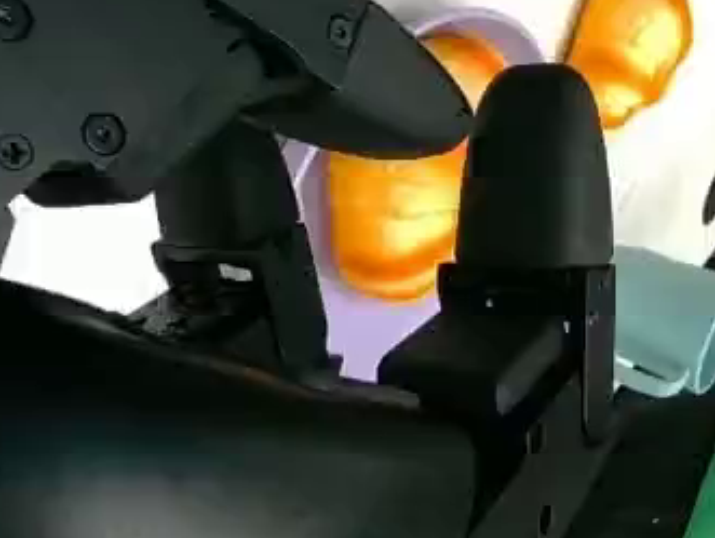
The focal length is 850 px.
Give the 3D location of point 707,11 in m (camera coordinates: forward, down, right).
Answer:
(0.563, -0.181, 0.244)

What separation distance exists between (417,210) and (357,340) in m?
0.066

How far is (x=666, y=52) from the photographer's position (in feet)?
1.381

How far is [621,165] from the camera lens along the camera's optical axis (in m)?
0.530

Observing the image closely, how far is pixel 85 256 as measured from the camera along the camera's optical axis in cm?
24.2

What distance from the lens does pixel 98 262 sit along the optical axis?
24.6 centimetres

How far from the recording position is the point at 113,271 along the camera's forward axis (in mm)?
251

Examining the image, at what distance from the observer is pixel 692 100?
0.601 metres

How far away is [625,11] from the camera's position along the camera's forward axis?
405 millimetres

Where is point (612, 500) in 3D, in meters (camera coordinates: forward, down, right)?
(0.925, 0.261, 0.285)

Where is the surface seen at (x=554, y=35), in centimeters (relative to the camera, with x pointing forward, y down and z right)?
(40.6, -11.5, 9.6)

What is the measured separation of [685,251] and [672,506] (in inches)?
14.37

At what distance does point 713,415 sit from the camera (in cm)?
102.0

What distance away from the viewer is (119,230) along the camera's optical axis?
248 millimetres
